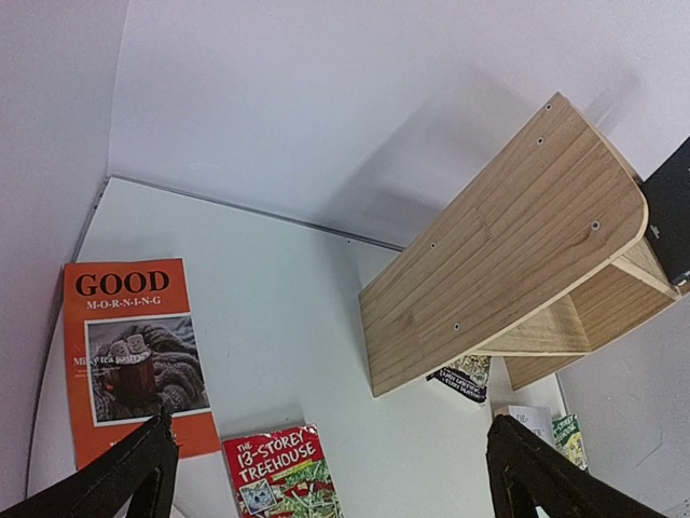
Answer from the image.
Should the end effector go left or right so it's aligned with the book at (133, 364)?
Left
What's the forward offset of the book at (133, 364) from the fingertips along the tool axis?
Approx. 23.1 centimeters
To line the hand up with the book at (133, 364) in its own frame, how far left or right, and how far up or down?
24.7 centimeters left; 20.1 centimeters down
